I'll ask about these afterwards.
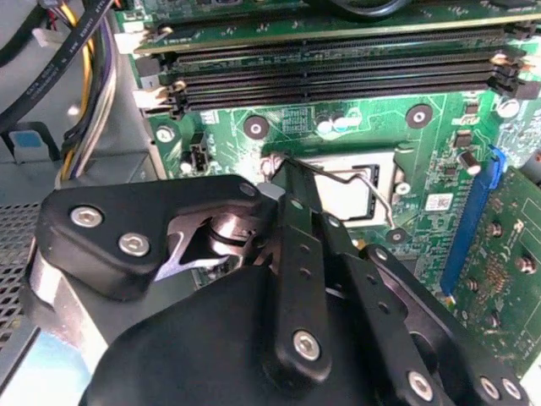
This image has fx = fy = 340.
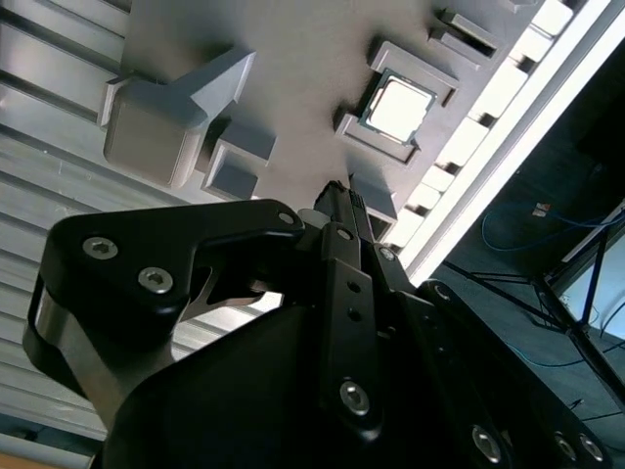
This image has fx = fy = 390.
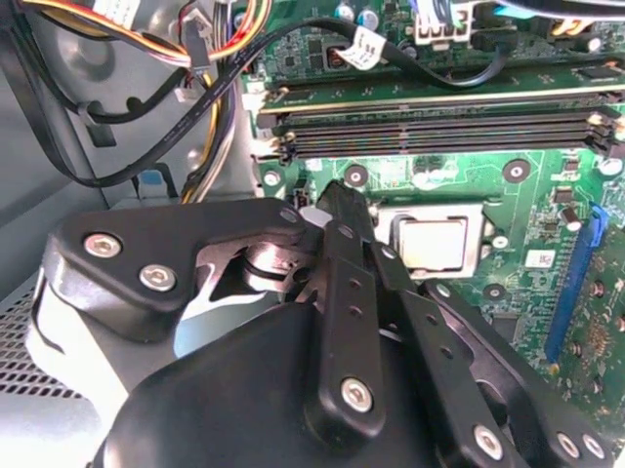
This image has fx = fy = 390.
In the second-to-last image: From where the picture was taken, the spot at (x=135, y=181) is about 29.8 cm away.
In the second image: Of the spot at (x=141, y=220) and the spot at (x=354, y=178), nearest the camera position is the spot at (x=141, y=220).
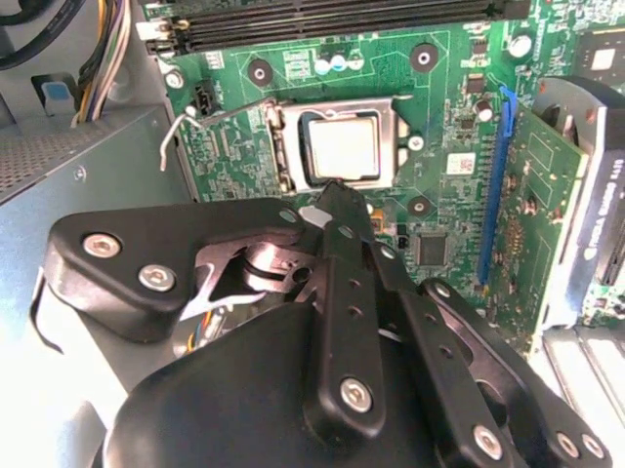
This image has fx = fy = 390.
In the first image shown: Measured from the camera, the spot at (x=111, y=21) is 12.9 cm away.
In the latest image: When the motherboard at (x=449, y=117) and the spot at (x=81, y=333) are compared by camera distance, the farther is the motherboard at (x=449, y=117).
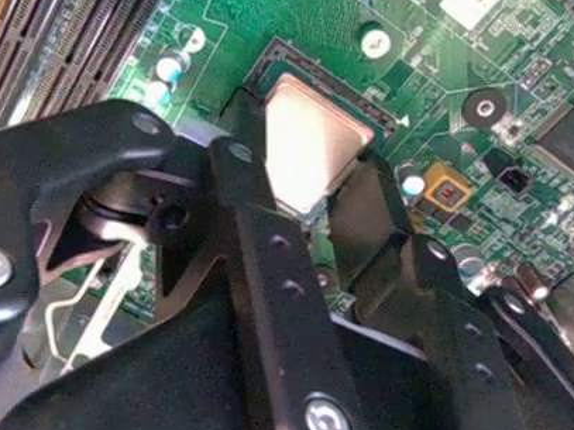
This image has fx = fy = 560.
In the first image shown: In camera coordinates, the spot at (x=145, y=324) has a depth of 6.1 cm.
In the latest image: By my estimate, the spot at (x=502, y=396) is 8.7 cm from the camera.
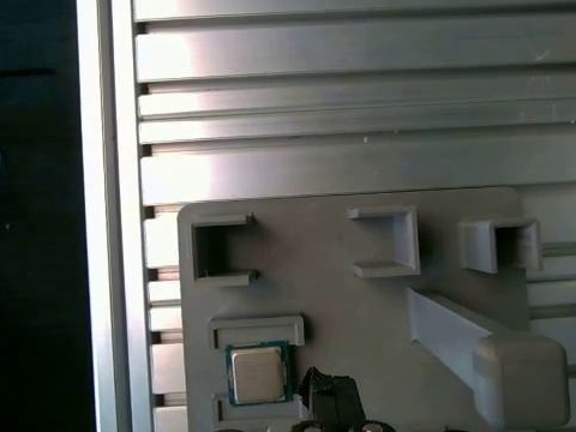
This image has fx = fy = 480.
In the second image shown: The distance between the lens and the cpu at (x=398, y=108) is 24.3 cm.
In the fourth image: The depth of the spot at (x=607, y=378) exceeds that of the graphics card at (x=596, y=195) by 8.9 cm.
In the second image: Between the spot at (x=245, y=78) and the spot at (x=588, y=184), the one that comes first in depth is the spot at (x=245, y=78).
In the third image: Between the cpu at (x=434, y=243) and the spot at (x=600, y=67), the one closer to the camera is the spot at (x=600, y=67).
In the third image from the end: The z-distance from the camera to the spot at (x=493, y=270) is 20.4 cm.
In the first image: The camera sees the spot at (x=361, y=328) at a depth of 7.9 cm.
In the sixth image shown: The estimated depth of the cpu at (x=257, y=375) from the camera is 28.3 cm.
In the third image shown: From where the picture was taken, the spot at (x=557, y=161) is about 17.6 cm away.
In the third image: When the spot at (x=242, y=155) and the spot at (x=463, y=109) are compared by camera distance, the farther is the spot at (x=242, y=155).
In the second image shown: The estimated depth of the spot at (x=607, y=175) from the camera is 118.4 cm.
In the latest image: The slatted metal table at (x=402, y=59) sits 30.5 cm from the camera.
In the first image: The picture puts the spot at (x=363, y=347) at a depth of 7.6 cm.
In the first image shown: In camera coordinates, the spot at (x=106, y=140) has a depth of 17.5 cm.
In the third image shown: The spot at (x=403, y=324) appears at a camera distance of 9.4 cm.
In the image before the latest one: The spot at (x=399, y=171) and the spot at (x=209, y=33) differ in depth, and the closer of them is the spot at (x=209, y=33).
